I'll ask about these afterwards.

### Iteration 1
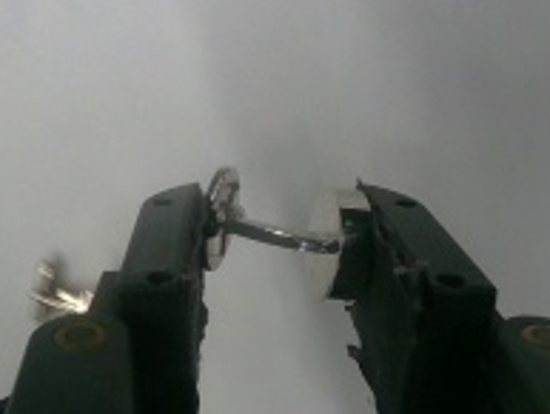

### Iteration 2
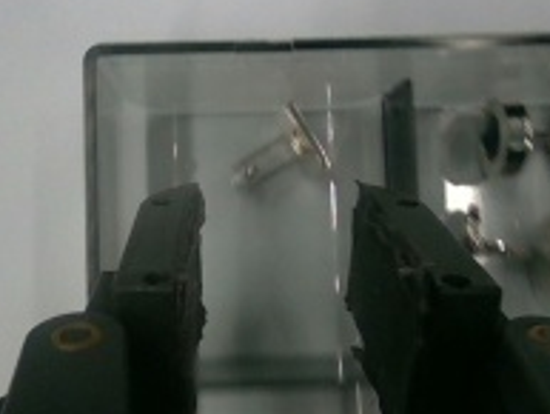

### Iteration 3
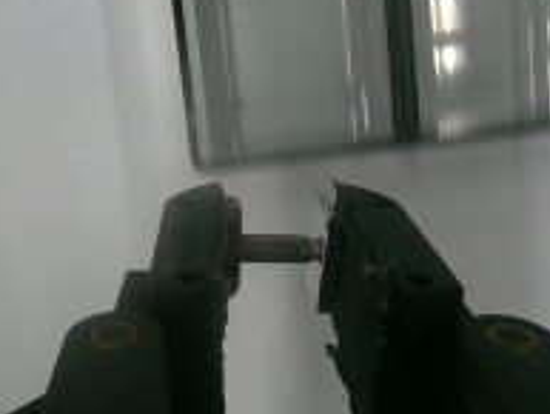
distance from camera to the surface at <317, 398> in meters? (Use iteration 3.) Approximately 0.207 m
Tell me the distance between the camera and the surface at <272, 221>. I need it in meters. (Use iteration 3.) Approximately 0.196 m
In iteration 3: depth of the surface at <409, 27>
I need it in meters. Approximately 0.193 m
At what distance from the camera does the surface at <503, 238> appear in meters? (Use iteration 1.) Approximately 0.161 m
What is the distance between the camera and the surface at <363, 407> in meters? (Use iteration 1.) Approximately 0.170 m
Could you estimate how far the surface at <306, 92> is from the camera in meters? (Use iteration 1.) Approximately 0.148 m
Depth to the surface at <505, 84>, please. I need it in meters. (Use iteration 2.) Approximately 0.136 m
